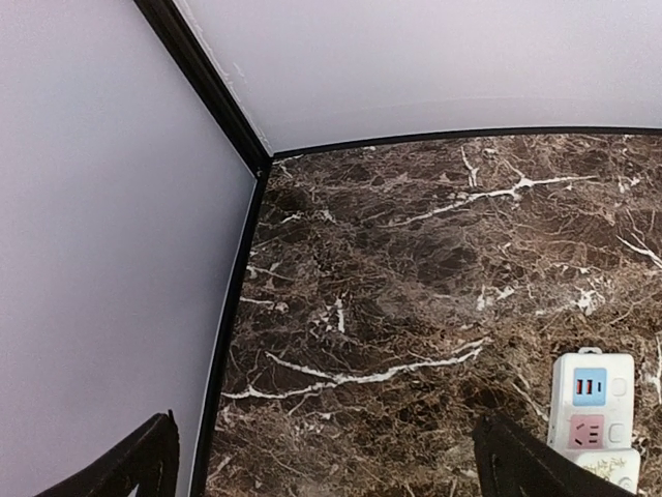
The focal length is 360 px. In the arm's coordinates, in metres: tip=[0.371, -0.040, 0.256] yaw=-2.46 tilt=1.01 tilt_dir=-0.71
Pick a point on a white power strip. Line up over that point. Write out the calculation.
White power strip: at (592, 418)
Spot straight below the gripper: (402, 444)
Error right in the image ≈ 0.172 m
Error up in the image ≈ -0.010 m, after correcting for the viewing angle (in raw pixels, the point is above the landing spot)
Image right, in the arm's axes = (cos(yaw), sin(yaw)) = (cos(-2.46), sin(-2.46)) = (-0.777, -0.630)
Image up, in the arm's axes = (-sin(yaw), cos(yaw)) = (0.630, -0.777)
Move = error right · image right + error up · image up = 0.172 · (-0.777, -0.630) + (-0.010) · (0.630, -0.777) = (-0.140, -0.101) m
Goal = tip + move = (0.371, -0.040) + (-0.140, -0.101) = (0.231, -0.141) m
Length of the move = √((-0.140)² + (-0.101)²) = 0.173 m
Lined up already (within 0.02 m)? 0.173 ≥ 0.02, so no
